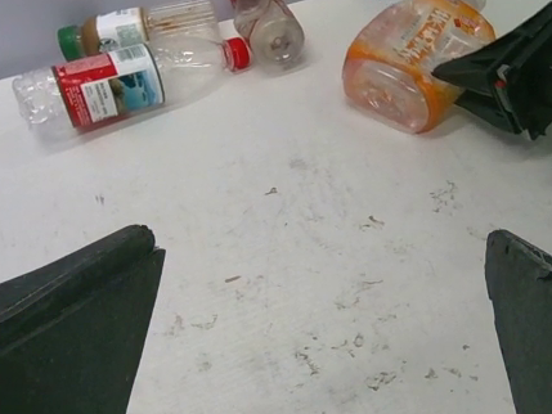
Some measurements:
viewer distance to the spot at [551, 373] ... 10 centimeters
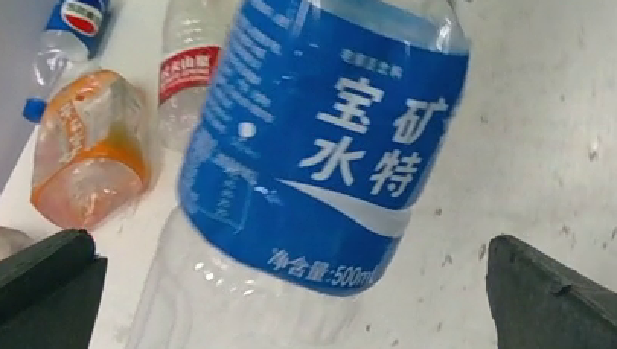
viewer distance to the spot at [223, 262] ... 17 centimeters
